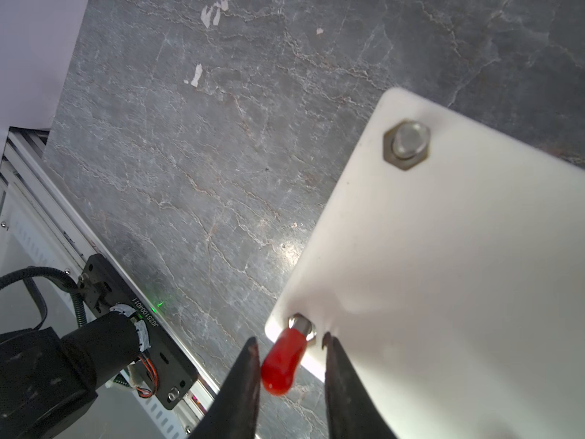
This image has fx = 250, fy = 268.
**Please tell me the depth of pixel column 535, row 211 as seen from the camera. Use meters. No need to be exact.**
0.07

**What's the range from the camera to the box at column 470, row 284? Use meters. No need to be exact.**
0.08

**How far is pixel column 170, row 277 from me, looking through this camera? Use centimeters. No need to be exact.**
28

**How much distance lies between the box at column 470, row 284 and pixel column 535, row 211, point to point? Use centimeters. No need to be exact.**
3

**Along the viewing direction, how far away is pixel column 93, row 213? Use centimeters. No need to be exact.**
31

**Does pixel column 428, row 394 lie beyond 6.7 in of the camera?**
No.

